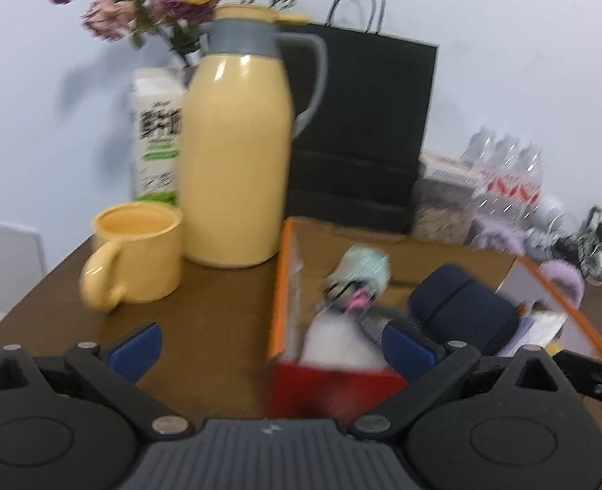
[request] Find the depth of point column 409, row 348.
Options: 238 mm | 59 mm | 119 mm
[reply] 119 mm
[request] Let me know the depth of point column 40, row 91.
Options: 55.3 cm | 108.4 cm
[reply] 55.3 cm
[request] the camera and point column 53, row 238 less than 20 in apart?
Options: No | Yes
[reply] No
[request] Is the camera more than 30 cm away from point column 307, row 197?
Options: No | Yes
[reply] Yes
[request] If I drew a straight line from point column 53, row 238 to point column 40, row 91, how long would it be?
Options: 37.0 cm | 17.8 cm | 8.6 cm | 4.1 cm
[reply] 37.0 cm
